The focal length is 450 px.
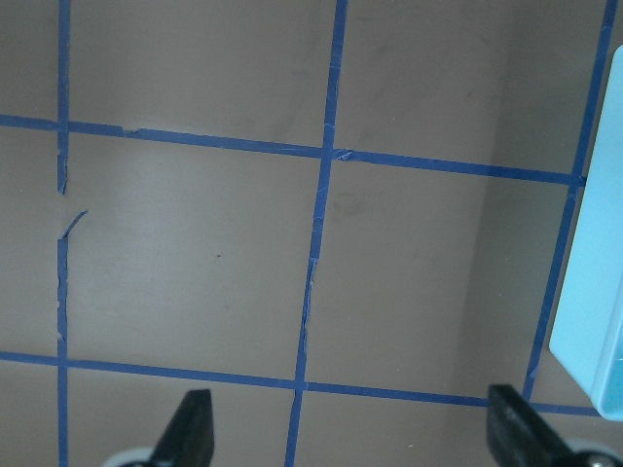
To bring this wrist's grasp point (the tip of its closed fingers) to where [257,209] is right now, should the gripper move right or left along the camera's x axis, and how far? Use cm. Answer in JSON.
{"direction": "left", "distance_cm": 6.8}

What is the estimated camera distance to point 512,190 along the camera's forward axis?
0.43 m

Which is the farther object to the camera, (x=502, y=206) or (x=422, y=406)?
(x=422, y=406)

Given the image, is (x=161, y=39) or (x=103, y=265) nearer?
(x=161, y=39)

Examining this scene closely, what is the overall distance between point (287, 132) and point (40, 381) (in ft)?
1.20

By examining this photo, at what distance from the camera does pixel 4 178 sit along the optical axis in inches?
16.73

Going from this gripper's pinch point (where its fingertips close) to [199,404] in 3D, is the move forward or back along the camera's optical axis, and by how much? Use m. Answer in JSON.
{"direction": "back", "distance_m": 0.026}

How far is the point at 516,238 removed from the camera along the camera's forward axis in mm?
440

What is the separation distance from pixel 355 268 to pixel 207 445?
1.036ft

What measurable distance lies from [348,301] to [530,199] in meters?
0.20

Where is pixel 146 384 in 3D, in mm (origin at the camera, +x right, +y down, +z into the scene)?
(-179, 161, 470)

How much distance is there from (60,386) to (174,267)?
183 millimetres

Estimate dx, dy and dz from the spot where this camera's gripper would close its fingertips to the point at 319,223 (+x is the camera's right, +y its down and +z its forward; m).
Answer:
(-0.009, -0.067, 0.276)

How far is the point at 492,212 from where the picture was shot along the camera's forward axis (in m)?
0.43

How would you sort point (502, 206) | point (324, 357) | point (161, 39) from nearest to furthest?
point (161, 39)
point (502, 206)
point (324, 357)

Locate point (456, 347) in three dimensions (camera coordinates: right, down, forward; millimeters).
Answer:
(142, 121, 462)

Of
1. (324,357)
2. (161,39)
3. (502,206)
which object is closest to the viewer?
(161,39)

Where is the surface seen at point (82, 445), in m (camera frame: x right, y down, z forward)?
(-0.255, 0.233, 0.485)

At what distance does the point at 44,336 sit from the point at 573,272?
1.735 feet

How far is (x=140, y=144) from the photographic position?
0.42 metres

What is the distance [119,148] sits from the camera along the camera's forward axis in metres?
0.42

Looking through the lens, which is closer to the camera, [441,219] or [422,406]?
[441,219]

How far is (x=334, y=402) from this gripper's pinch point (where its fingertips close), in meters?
0.34

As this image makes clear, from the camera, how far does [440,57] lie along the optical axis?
0.41 metres

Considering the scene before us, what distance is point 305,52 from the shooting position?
40.4 centimetres

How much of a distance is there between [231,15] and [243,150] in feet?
0.39

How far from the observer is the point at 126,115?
0.41m
